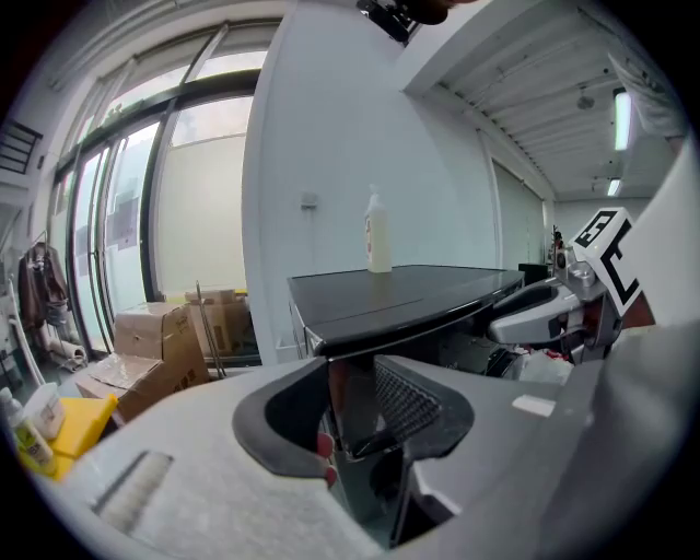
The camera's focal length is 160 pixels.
- Depth to point 412,178, please. Reply in plain English.
- I'd estimate 102 cm.
- How far off is point 360,144 from whoever took this picture? Reply in plain English.
- It's about 88 cm away.
- Checking: how far is the pale bottle at 378,230 from my camera right now? Reply in plain English.
- It's roughly 50 cm from the lens.
- Does the gap between the lens and point 322,202 exceed 100 cm? Return a boolean.
- false
